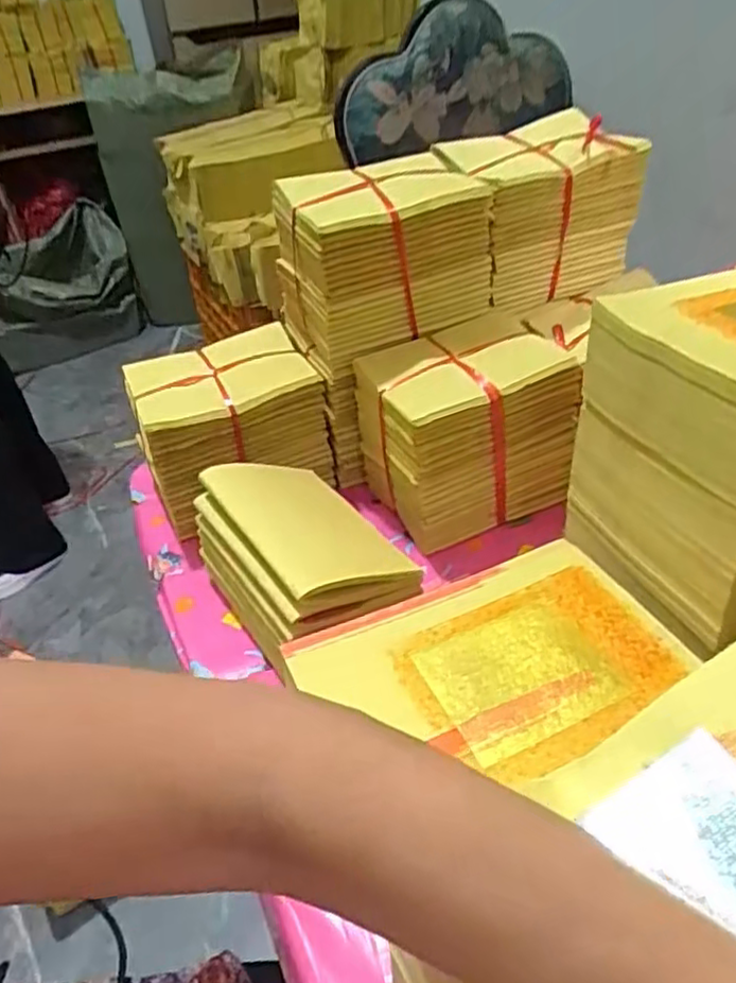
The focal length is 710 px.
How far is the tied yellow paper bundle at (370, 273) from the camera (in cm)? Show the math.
Edge pixels: (279, 273), (491, 273)
Real size ≈ 19.2 cm
Apparent size = 491 - 279 = 212 px
Distance from the camera = focal length × real size / apparent size = 710 × 19.2 / 212 = 64.3 cm
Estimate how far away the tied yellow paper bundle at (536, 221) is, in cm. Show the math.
Edge pixels: (433, 147), (622, 271)
Real size ≈ 21.6 cm
Apparent size = √((622 - 433)² + (271 - 147)²) = 226 px
Distance from the camera = focal length × real size / apparent size = 710 × 21.6 / 226 = 67.9 cm
